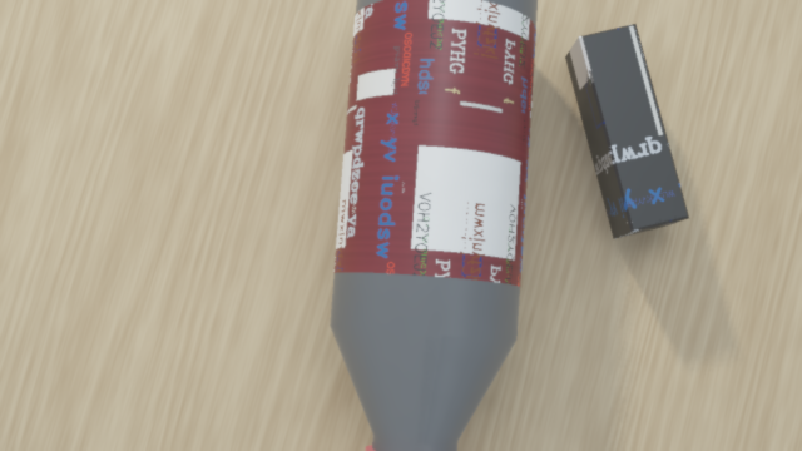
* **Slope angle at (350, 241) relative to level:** 57 deg
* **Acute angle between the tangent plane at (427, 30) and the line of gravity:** 78 deg
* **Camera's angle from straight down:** 6 deg
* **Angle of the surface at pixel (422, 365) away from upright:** 64 deg
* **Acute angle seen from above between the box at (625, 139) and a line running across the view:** 76 deg
